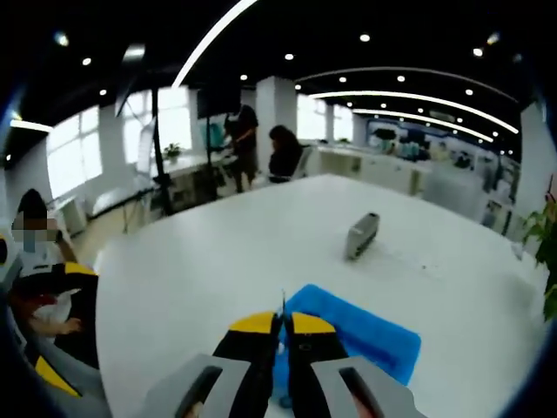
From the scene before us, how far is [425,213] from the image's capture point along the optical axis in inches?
22.21

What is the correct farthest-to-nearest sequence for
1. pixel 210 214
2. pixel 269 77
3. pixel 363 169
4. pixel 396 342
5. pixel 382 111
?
1. pixel 382 111
2. pixel 269 77
3. pixel 363 169
4. pixel 210 214
5. pixel 396 342

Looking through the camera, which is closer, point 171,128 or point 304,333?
point 304,333

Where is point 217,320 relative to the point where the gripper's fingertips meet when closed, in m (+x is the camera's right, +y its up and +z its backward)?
(-0.098, -0.083, -0.112)

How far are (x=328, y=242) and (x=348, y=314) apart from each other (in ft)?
0.773

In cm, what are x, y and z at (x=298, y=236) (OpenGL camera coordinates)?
(4.3, -3.3, -45.1)

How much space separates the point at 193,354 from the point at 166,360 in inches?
1.70

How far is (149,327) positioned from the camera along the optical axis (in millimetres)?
202

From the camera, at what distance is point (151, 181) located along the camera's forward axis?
1.753ft

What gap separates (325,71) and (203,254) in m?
4.137

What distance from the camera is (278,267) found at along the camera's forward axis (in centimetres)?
34.8

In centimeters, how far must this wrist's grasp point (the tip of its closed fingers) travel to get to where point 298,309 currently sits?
11.7

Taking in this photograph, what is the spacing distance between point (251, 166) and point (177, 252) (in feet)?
7.387

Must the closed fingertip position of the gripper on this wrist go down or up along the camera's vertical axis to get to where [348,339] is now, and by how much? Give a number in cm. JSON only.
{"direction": "down", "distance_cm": 9.3}

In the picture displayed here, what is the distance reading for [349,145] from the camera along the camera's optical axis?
4.290m

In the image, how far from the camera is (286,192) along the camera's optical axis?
0.774 metres

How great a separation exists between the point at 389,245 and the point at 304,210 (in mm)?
289

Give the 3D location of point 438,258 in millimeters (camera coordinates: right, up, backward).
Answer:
(392, -88, -330)

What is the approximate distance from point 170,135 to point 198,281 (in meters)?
4.040

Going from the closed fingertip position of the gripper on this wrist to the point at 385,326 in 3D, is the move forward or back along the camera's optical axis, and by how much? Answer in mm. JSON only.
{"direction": "forward", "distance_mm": 41}

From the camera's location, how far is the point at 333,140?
501.0 cm

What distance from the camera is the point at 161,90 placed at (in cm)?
256.7

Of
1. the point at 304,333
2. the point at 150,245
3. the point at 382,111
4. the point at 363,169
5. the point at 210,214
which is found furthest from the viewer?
the point at 382,111

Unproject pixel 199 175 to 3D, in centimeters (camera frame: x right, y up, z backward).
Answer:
(-123.2, 72.2, -257.6)

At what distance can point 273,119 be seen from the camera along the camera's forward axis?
10.662 ft

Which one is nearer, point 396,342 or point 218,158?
point 396,342

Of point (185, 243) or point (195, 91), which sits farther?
point (195, 91)
